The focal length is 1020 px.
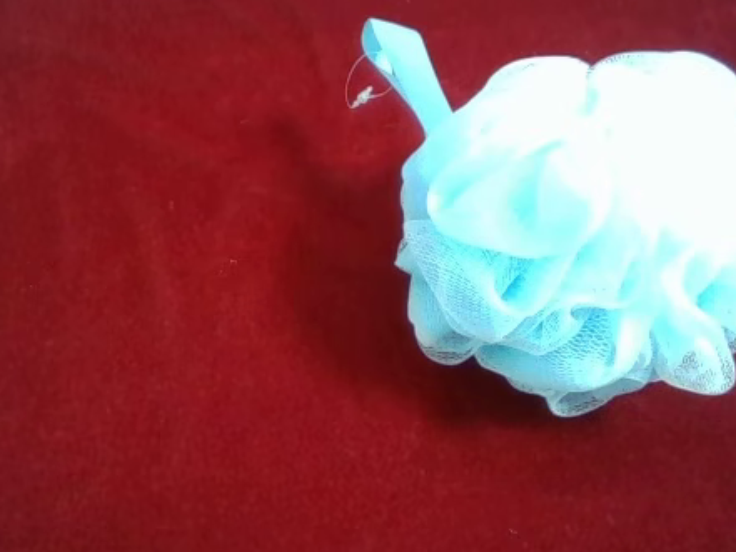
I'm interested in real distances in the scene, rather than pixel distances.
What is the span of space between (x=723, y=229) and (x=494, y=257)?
0.239ft

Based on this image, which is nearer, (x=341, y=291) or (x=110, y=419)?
(x=110, y=419)

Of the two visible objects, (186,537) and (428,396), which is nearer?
(186,537)

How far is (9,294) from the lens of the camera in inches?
16.46

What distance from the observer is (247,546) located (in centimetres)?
36.3

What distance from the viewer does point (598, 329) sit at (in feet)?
1.119

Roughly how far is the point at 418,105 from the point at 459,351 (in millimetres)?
98

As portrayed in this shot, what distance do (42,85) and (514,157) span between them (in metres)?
0.258

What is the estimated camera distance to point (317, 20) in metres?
0.525

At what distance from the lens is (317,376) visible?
1.328ft

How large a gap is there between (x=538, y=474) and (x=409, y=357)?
6.8cm

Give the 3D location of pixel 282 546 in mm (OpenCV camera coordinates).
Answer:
(-31, 97, 364)

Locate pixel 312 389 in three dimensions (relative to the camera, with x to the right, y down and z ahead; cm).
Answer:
(-2.2, 4.5, 40.1)

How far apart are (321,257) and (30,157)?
0.143 meters

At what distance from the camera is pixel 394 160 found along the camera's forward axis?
1.554 feet

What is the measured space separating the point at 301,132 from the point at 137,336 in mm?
131

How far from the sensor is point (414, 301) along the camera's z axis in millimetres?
390

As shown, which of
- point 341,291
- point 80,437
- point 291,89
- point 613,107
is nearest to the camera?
point 613,107

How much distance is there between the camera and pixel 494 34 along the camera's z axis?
20.76 inches

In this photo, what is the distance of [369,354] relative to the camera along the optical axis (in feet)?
1.353

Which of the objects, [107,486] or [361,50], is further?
[361,50]

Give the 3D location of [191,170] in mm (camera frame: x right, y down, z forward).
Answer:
(-81, -48, 463)

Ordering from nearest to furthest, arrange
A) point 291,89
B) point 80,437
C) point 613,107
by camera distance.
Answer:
point 613,107
point 80,437
point 291,89
